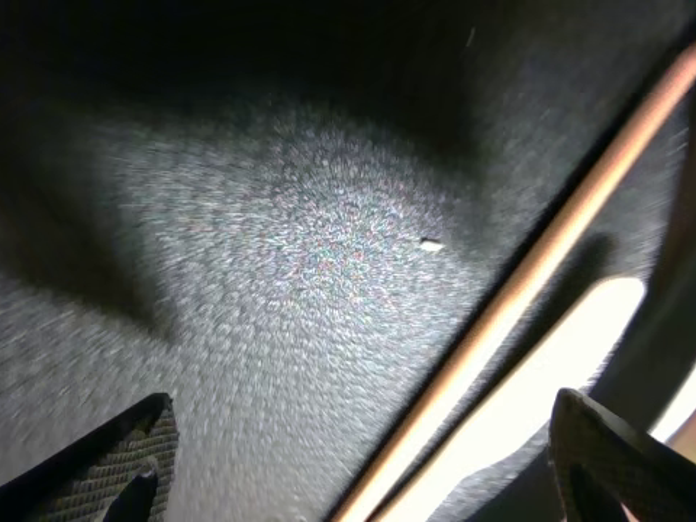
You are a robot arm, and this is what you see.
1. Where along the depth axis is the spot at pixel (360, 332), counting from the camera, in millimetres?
114 millimetres
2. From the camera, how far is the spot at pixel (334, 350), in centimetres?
11.6 centimetres
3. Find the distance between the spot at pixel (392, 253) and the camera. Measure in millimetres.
103 millimetres
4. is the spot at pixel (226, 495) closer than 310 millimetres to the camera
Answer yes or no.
yes
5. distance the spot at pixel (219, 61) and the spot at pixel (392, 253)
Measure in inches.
2.0 inches
